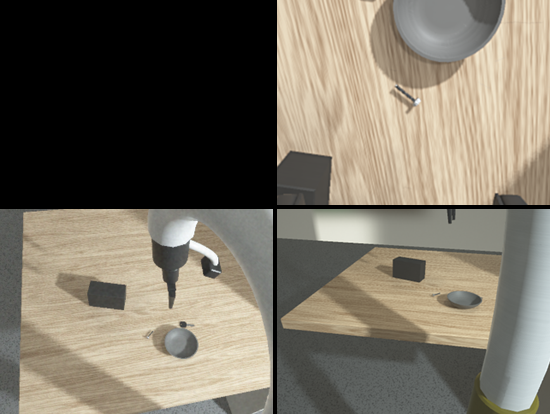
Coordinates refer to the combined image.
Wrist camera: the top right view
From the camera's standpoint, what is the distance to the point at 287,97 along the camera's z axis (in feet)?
0.992

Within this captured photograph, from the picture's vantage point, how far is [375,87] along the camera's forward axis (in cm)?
30.2

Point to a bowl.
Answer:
(449,2)

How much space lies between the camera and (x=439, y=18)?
0.916 ft

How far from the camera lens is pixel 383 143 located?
32.1 centimetres

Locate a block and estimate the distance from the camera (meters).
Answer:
(317, 197), 0.272 meters

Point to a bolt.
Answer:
(408, 95)

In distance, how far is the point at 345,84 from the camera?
0.300m

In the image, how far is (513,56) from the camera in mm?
296
